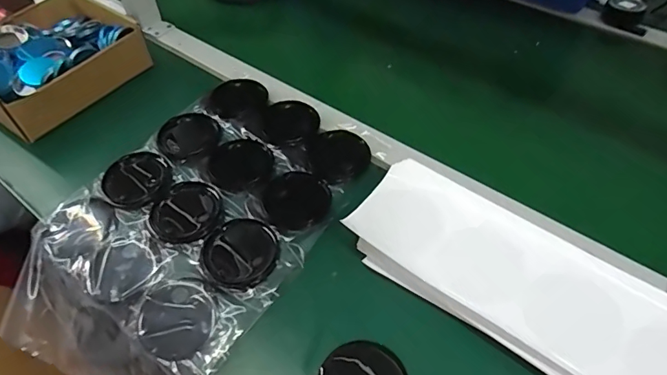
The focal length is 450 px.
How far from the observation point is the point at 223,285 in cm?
44.6

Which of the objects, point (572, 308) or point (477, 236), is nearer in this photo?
point (572, 308)

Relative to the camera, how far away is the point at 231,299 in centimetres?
43.6

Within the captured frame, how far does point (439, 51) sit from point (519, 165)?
12.52 inches

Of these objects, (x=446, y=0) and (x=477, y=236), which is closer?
(x=477, y=236)

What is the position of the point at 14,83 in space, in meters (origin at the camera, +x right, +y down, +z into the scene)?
(-0.412, -0.135, 0.584)

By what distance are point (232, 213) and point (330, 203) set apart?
10.8 centimetres

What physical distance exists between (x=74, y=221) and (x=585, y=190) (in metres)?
0.96

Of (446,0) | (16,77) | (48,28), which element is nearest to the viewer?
(16,77)

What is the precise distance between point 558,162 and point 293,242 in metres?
0.75

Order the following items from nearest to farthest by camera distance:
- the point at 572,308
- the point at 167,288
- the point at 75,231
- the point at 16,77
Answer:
the point at 572,308, the point at 167,288, the point at 75,231, the point at 16,77

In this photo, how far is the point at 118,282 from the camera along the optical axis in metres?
0.45

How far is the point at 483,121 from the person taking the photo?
100.0 cm

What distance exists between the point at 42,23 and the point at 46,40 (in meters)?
0.05

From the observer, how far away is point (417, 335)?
41.6 cm

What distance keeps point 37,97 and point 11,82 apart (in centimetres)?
5.4

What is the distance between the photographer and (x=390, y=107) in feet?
3.31

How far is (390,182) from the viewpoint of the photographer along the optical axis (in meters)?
0.49

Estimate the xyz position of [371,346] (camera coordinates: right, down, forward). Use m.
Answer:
(0.034, 0.145, 0.412)

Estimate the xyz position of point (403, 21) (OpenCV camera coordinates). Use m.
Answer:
(0.139, -0.330, 0.899)

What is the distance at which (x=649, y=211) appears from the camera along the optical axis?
0.92 metres

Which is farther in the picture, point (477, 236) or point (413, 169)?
point (413, 169)

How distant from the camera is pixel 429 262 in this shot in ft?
1.43
